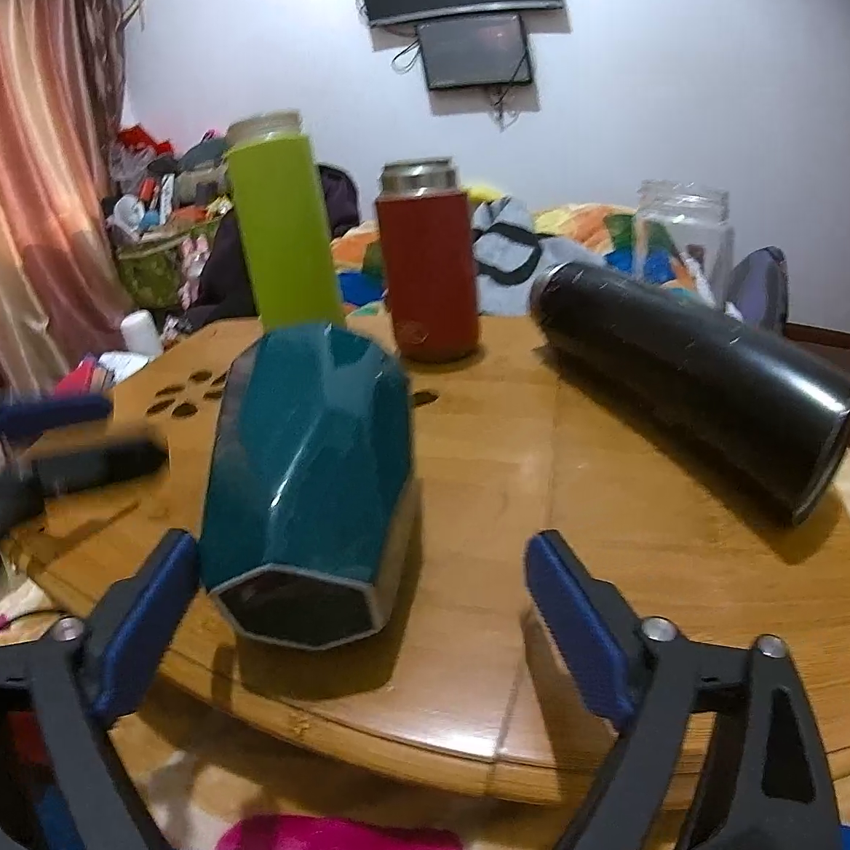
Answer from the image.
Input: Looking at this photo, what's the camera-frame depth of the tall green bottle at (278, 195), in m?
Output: 0.274
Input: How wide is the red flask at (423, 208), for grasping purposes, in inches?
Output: 2.2
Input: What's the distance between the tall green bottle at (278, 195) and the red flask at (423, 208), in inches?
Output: 4.0
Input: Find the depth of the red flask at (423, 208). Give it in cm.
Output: 23.8
